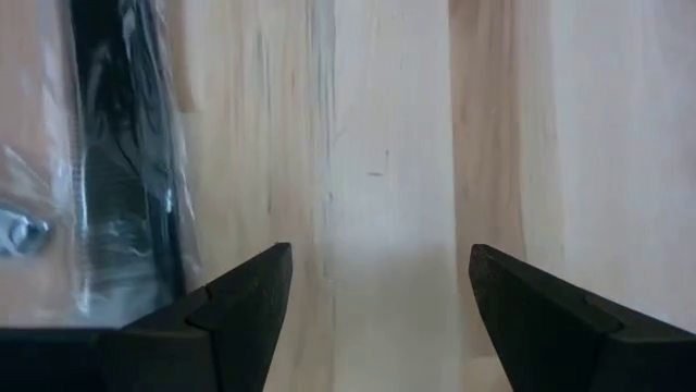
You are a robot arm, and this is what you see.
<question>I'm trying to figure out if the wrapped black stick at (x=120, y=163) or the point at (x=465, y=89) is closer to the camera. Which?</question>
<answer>wrapped black stick at (x=120, y=163)</answer>
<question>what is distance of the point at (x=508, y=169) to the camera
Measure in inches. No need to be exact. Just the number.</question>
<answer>5</answer>
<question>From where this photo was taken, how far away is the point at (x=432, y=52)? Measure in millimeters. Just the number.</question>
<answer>133</answer>
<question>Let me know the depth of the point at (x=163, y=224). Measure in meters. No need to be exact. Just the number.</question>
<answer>0.11</answer>
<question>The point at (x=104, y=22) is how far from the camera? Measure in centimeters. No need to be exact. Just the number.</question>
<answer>12</answer>
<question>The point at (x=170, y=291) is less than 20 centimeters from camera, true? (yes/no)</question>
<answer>Yes</answer>
